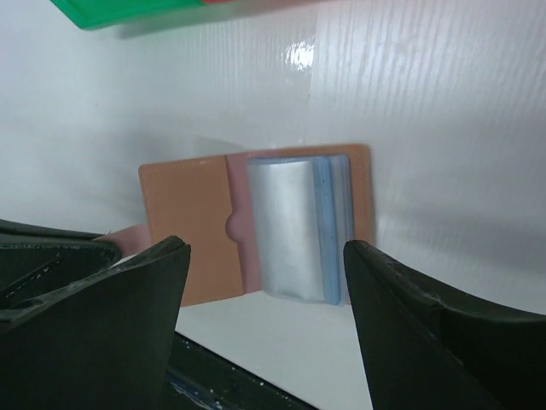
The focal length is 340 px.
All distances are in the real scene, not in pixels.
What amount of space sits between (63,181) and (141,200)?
0.422 ft

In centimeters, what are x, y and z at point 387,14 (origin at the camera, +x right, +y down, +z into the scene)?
(6.1, -9.8, 17.2)

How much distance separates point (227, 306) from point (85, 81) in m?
0.244

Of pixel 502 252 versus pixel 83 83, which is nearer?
pixel 502 252

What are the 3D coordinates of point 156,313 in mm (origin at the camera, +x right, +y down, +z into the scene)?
(-37, 36, 109)

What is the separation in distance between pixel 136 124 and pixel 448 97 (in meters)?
0.238

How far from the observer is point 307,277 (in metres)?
0.217

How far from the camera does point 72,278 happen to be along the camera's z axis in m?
0.221

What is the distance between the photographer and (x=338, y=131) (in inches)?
7.90

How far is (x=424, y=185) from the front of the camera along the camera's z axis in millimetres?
183

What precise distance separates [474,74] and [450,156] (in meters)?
0.040

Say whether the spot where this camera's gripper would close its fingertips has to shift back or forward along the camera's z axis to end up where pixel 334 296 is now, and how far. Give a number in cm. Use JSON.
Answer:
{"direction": "forward", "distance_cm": 6.4}

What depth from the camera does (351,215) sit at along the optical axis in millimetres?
204

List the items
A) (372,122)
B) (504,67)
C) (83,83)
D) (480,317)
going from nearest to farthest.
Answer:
1. (480,317)
2. (504,67)
3. (372,122)
4. (83,83)

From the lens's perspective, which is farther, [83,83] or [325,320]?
[83,83]

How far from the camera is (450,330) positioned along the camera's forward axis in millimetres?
62

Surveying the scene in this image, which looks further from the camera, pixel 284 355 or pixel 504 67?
pixel 284 355

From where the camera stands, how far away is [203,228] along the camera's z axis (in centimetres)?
22.9

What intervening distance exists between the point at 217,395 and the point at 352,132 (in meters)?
0.281

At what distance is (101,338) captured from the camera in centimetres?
7.4

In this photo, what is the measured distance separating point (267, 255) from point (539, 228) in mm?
152

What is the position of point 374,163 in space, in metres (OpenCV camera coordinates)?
(0.060, -0.023, 0.194)

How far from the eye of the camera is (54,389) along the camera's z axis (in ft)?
0.202

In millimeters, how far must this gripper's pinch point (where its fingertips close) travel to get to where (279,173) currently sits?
70

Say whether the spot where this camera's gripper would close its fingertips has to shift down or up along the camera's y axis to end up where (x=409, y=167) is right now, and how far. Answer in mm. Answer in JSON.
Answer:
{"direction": "up", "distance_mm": 38}

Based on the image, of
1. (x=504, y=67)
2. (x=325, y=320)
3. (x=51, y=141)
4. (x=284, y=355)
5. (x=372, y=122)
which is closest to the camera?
(x=504, y=67)

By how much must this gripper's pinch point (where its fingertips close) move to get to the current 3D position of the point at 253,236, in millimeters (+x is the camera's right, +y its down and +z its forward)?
(-10, 5, 87)
